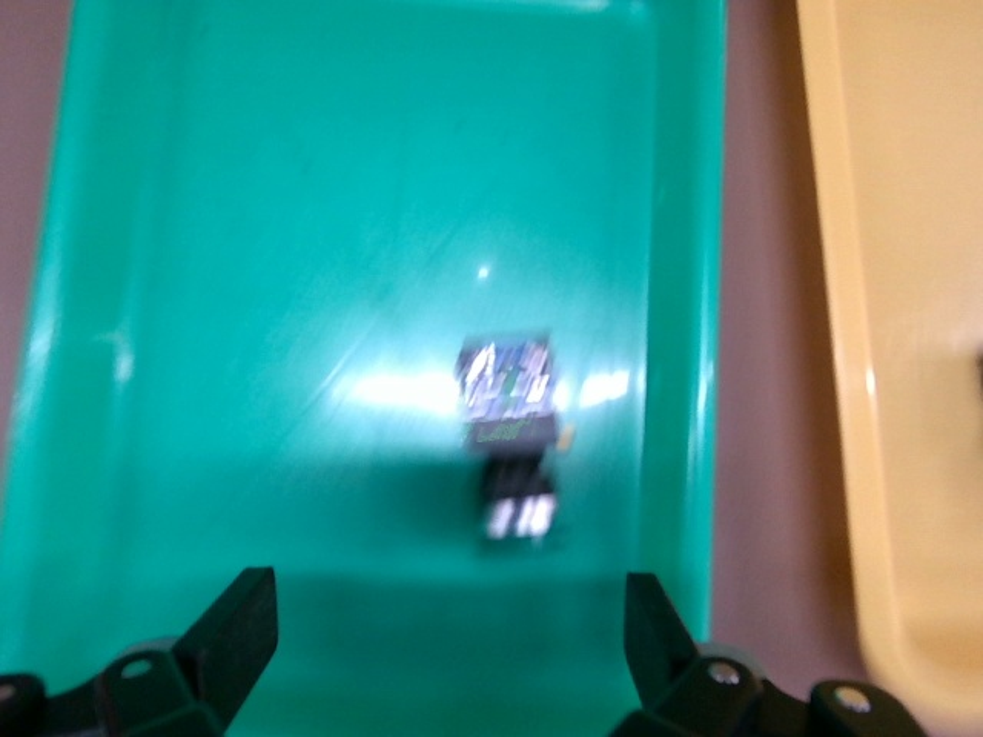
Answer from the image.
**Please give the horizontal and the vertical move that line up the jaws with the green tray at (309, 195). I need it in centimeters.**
That's 6.6 cm left and 12.2 cm up.

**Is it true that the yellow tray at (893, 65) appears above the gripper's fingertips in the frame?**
Yes.

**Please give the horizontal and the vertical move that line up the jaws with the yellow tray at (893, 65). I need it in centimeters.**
That's 18.9 cm right and 18.3 cm up.

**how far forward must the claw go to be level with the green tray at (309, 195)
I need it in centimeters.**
Close to 9.8 cm.

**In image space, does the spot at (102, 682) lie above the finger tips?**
No.

